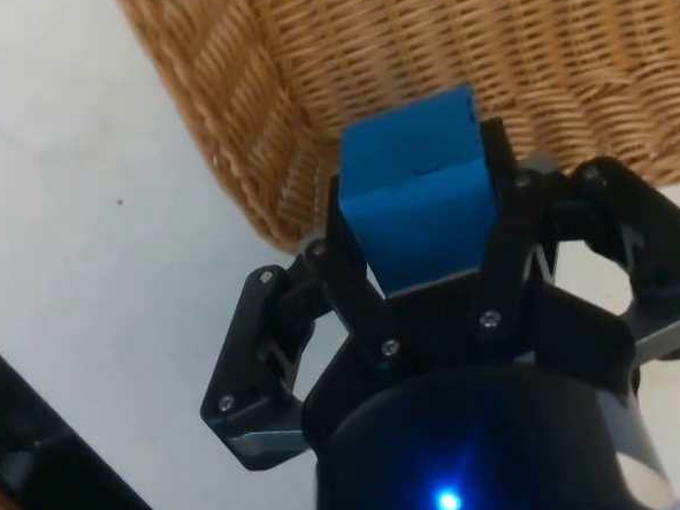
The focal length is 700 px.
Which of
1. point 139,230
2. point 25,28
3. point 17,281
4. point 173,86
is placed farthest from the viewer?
point 17,281

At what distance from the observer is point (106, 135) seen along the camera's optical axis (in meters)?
0.38

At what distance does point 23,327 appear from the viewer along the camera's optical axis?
1.600 feet

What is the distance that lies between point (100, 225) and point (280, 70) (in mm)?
160

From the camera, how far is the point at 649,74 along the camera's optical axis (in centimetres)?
31.6

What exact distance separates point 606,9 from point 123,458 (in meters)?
0.48

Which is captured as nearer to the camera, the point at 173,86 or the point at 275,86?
the point at 173,86

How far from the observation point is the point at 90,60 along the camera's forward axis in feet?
1.17

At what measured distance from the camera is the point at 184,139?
0.38 meters

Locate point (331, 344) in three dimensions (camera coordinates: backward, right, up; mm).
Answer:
(-465, -5, -60)

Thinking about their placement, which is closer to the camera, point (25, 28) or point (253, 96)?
point (253, 96)

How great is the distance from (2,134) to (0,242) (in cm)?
8.1

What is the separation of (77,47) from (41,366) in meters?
0.26

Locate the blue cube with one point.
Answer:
[418, 193]

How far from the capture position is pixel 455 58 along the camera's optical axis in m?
0.32

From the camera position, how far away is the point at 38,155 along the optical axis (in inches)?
15.62

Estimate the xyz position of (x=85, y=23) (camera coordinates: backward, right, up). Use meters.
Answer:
(-0.346, -0.123, 0.112)

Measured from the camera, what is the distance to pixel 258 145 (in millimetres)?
328
